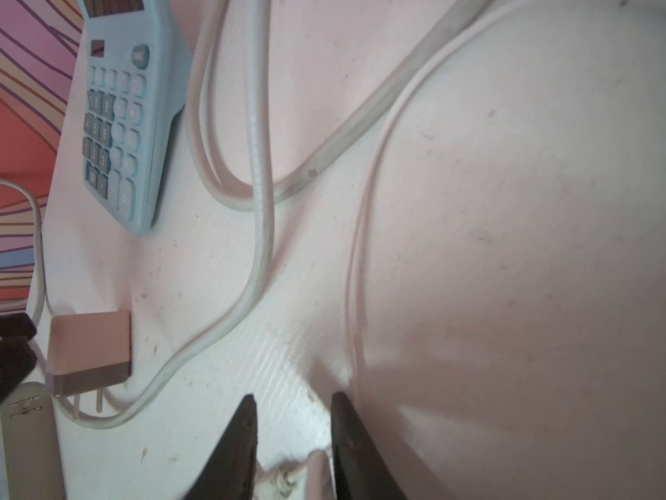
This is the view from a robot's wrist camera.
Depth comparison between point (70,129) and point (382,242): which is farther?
Point (70,129) is further away.
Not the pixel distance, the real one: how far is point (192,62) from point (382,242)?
Close to 0.149m.
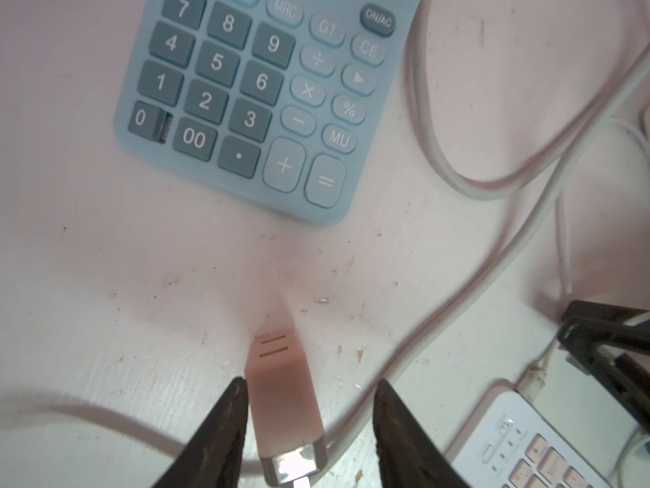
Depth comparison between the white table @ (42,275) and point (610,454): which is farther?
Point (610,454) is further away.
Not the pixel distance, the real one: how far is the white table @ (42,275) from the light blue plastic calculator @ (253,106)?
Close to 0.126m.
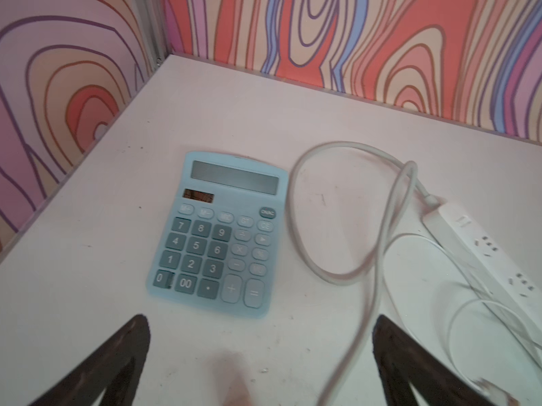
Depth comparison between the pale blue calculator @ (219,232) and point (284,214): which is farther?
Point (284,214) is further away.
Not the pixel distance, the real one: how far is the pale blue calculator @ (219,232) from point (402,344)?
Close to 0.178m.
